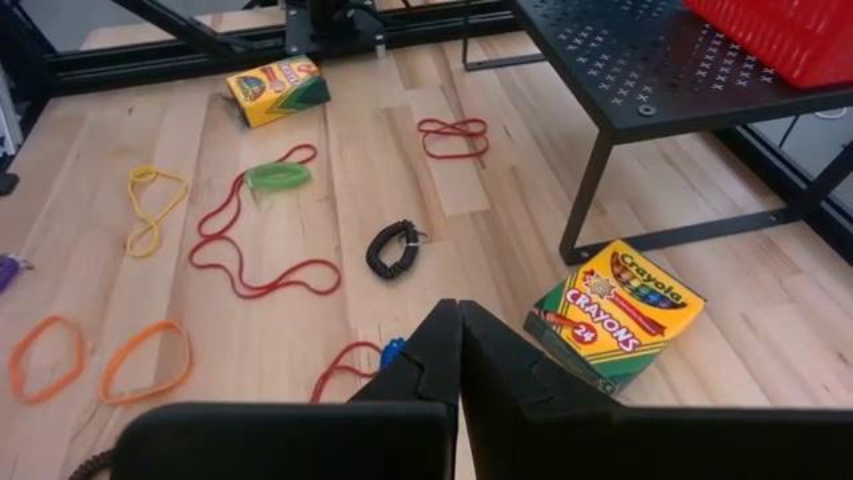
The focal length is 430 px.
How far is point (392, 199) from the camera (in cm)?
39.5
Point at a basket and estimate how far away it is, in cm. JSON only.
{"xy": [795, 32], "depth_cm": 23.9}
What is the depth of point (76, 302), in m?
0.338
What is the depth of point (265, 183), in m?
0.414
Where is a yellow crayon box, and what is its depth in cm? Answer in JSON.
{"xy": [611, 315], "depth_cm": 28.4}
